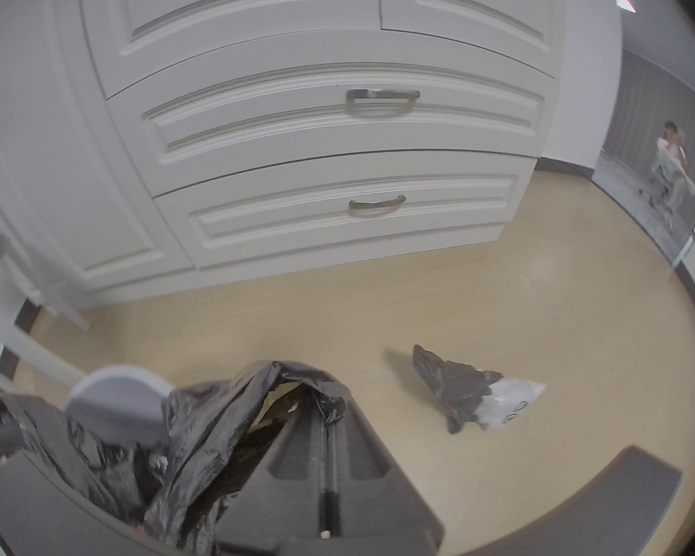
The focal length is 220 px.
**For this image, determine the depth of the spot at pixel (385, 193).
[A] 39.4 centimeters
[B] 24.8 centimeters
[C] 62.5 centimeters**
[A] 39.4 centimeters

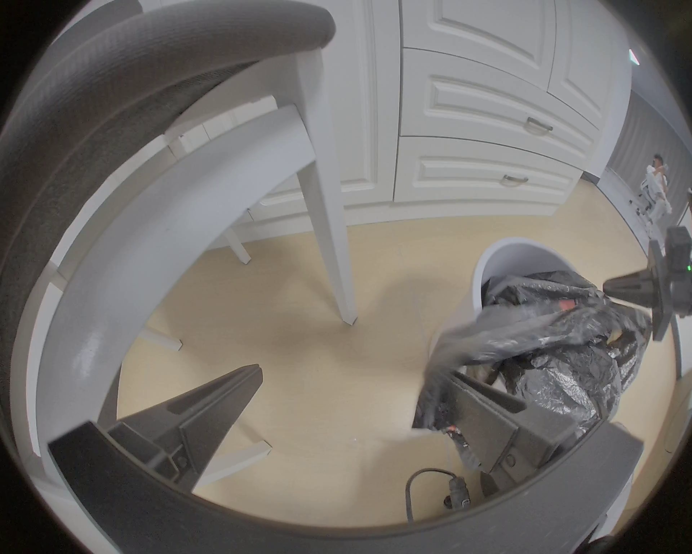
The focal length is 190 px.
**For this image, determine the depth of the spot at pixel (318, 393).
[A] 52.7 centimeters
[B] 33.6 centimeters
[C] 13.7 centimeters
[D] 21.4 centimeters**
[B] 33.6 centimeters

